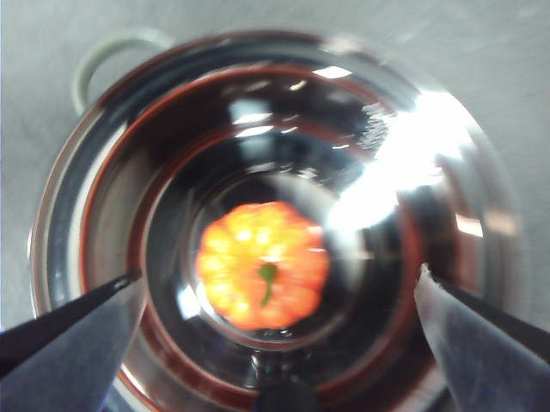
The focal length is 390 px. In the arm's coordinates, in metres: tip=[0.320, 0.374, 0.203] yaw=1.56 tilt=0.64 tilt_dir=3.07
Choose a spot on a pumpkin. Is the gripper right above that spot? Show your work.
Pumpkin: pixel (262, 265)
Going straight down, the gripper lands at: (273, 290)
Offset right in the picture ≈ -0.006 m
Offset up in the picture ≈ 0.014 m
Picture right, in the arm's axes = (cos(yaw), sin(yaw)) = (cos(1.56), sin(1.56)) = (0.011, 1.000)
Picture up, in the arm's axes = (-sin(yaw), cos(yaw)) = (-1.000, 0.011)
Move = offset right × picture right + offset up × picture up = -0.006 × (0.011, 1.000) + 0.014 × (-1.000, 0.011) = (-0.014, -0.006) m
New position = tip + move = (0.320, 0.374) + (-0.014, -0.006) = (0.306, 0.368) m
Length of the move = √((-0.014)² + (-0.006)²) = 0.015 m
Lined up (within 0.02 m)? 0.015 < 0.02, so yes
